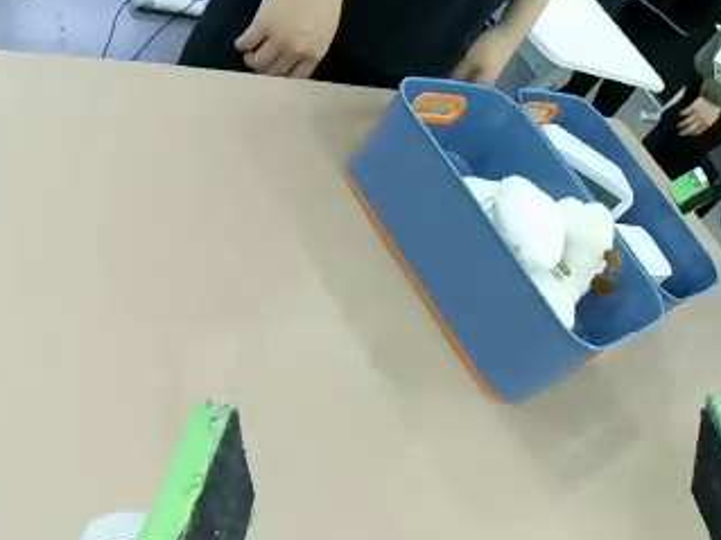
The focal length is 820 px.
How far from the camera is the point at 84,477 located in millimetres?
395

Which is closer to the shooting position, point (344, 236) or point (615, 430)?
point (344, 236)

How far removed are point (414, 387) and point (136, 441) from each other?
0.23 m

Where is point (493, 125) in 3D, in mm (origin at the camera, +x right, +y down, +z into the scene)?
(131, -143, 792)

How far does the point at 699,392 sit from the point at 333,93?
1.697 feet

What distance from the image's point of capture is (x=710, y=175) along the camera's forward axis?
746 millimetres

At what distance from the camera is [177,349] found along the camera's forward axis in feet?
1.58

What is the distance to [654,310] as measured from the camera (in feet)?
2.33

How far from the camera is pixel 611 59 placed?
159.7cm

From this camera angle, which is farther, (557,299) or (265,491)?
(557,299)

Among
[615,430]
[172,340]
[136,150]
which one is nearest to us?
[172,340]

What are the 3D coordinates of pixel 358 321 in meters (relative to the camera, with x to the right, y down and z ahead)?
(-0.002, 0.038, 0.593)

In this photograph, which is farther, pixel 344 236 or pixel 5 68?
pixel 344 236

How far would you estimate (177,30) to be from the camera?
214.3 cm

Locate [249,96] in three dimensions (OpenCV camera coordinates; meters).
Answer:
(-0.095, -0.145, 0.678)

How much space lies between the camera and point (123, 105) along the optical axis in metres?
0.57

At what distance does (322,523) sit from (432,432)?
0.13m

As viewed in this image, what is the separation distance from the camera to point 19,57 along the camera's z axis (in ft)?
1.74

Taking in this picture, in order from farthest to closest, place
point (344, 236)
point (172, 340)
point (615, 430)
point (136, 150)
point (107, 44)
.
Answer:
point (107, 44) > point (615, 430) > point (344, 236) > point (136, 150) > point (172, 340)

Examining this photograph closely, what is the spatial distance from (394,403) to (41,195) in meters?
0.27

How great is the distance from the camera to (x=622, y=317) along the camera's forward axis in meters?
0.74

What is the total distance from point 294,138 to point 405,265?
141mm

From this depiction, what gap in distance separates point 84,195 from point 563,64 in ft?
3.62
